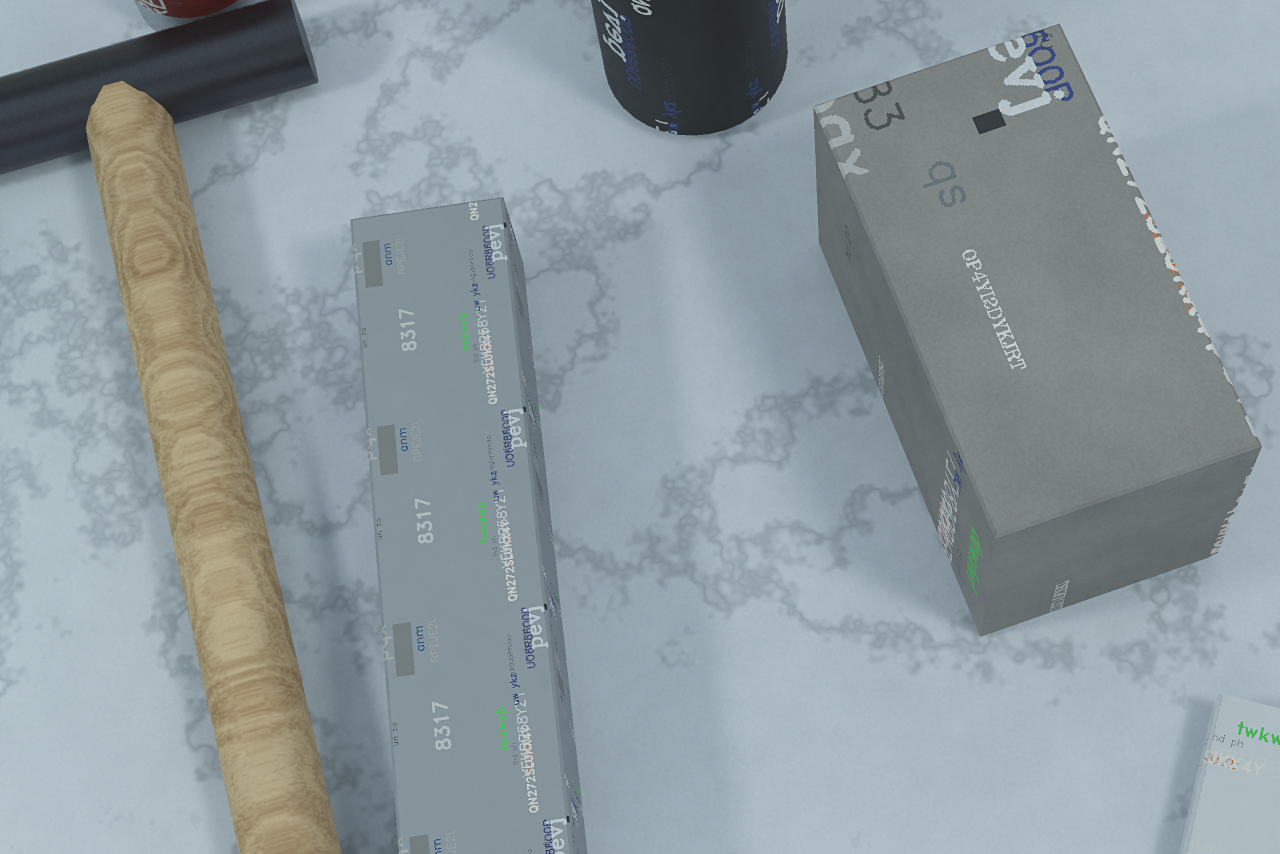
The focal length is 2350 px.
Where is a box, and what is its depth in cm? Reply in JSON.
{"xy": [1027, 330], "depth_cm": 55.6}
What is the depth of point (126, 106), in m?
0.663
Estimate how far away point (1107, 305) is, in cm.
55.7
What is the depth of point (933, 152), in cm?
57.6
